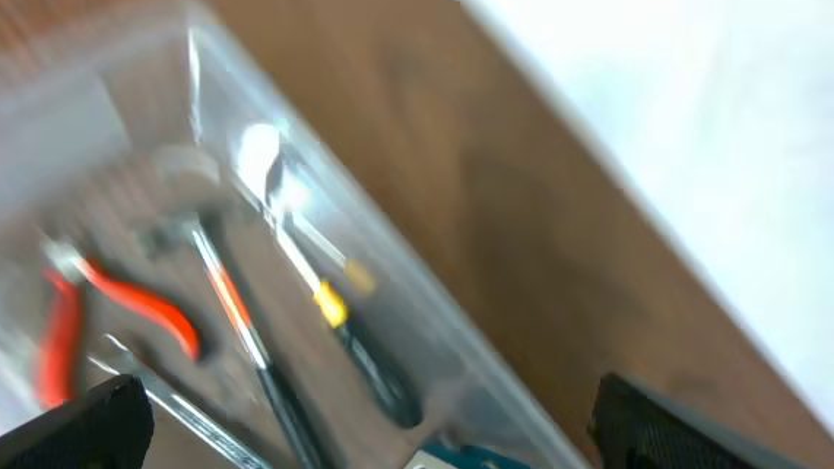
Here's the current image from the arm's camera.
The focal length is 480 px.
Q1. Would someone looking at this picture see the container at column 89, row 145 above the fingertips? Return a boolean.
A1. True.

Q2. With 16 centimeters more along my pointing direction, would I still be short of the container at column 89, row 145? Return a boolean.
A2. True

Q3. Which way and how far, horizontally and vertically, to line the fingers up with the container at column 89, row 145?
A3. Move 17.1 centimeters left and 0.3 centimeters up.

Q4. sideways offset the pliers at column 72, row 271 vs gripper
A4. About 17.0 centimeters left, I think.

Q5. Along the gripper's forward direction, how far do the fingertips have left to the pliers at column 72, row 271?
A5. The pliers at column 72, row 271: 16.9 centimeters.

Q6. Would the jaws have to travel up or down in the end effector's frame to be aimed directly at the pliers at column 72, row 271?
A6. Move the gripper down.

